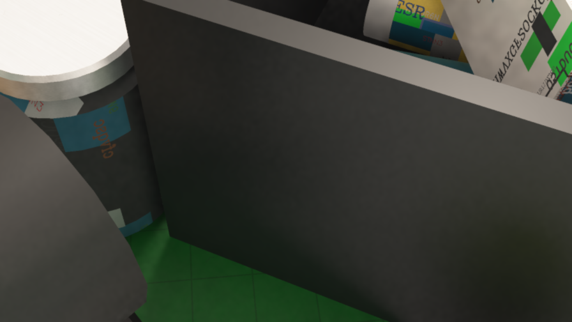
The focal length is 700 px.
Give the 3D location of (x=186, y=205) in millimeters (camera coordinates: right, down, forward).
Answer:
(-50, 22, 351)

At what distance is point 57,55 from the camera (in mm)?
288

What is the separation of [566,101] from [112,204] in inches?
8.51

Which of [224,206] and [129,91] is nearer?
[129,91]

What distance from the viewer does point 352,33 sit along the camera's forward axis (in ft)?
1.582

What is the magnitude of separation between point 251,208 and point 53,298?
0.141m

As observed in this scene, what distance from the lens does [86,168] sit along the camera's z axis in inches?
12.76

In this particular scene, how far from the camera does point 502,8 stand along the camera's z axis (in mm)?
299

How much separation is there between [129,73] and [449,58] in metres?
0.177

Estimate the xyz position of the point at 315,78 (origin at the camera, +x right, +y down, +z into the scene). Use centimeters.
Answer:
(1.0, -2.9, 24.3)

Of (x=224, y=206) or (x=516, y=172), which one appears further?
(x=224, y=206)

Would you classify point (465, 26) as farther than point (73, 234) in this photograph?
Yes

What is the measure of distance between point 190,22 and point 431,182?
0.105 metres

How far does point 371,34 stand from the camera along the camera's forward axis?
394mm

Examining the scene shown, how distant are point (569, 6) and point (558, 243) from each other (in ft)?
0.283

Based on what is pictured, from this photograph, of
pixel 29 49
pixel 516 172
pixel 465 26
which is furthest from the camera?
pixel 465 26

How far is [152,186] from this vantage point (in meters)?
0.363

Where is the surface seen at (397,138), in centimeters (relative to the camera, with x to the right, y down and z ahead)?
(4.0, -0.8, 25.0)

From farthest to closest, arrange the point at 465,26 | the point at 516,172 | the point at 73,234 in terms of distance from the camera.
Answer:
1. the point at 465,26
2. the point at 516,172
3. the point at 73,234

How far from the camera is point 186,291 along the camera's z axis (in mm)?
367

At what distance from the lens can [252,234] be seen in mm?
346

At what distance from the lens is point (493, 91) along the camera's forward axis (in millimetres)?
226

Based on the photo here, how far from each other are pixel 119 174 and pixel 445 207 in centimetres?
15.7
